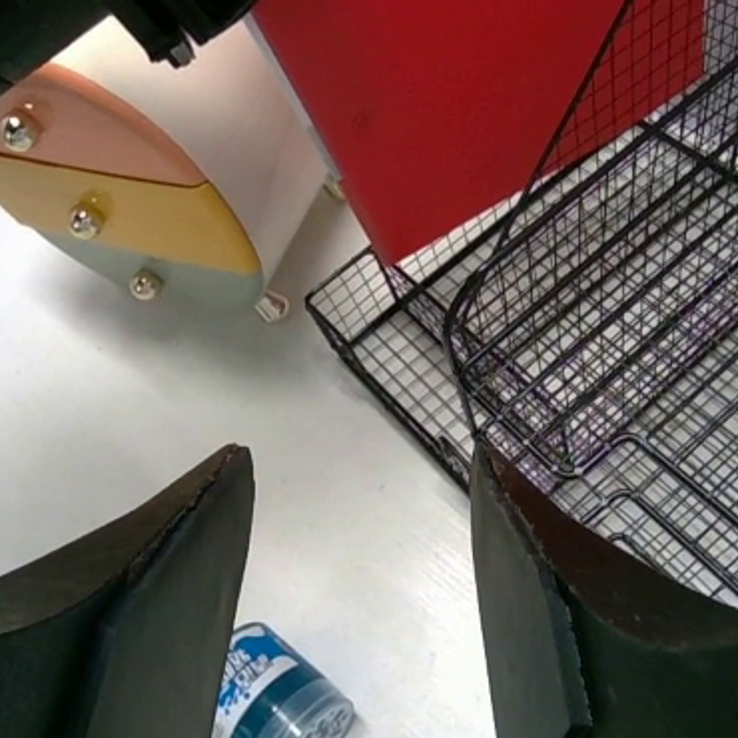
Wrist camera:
Q1. Is the blue labelled jar left or right of the robot hand? Reply in plain English.
A1. To bring the tool in line with the blue labelled jar, nudge it left.

Q2. Determine if the end effector, advanced 2 cm along its pointing direction, would still be short of the blue labelled jar. Return a boolean.
A2. true

